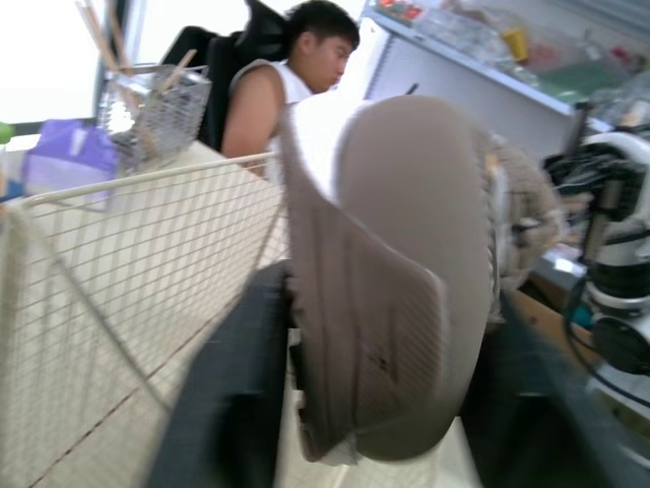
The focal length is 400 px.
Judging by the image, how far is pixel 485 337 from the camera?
0.221 feet

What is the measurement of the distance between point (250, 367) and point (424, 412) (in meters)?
0.027

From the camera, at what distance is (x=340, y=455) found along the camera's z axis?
0.077 metres

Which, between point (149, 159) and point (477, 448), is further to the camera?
point (149, 159)

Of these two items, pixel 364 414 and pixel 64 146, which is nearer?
pixel 364 414

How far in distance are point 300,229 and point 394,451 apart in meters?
0.044

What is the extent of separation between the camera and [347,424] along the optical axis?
0.073m

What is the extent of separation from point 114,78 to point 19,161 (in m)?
0.165

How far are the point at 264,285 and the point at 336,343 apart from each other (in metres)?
0.019

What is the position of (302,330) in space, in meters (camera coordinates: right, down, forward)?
(-0.004, 0.015, 0.069)

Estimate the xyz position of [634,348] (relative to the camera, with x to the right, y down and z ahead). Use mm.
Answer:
(283, 95, 363)

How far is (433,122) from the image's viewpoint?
0.211 ft

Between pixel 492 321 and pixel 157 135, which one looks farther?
pixel 157 135

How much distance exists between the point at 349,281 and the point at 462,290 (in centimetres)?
1.6

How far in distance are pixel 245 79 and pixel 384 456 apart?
3.224 ft

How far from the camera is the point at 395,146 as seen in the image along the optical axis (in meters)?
0.063

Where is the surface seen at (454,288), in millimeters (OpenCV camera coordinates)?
(18, 6, 57)

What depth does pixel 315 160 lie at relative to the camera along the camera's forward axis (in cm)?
6.5

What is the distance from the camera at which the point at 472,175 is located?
6.2 centimetres

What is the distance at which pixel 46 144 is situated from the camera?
47.4 centimetres

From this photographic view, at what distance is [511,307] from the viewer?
72 mm
